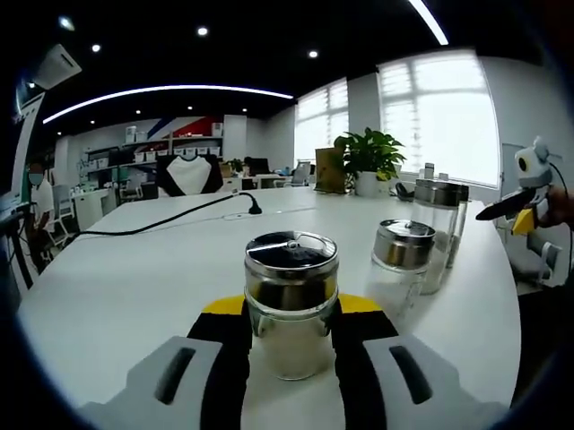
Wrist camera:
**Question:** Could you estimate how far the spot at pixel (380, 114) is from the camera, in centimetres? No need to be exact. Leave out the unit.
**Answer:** 227

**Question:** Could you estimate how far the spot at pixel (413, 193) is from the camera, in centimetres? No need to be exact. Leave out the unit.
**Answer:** 75

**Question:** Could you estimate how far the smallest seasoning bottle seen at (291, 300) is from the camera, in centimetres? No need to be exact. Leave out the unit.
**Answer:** 7

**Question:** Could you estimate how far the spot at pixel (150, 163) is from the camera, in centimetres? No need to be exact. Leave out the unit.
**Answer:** 367

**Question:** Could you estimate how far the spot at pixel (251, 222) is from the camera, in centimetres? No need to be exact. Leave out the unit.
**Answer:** 43

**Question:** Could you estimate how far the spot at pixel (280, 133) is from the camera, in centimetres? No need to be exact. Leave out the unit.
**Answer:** 478

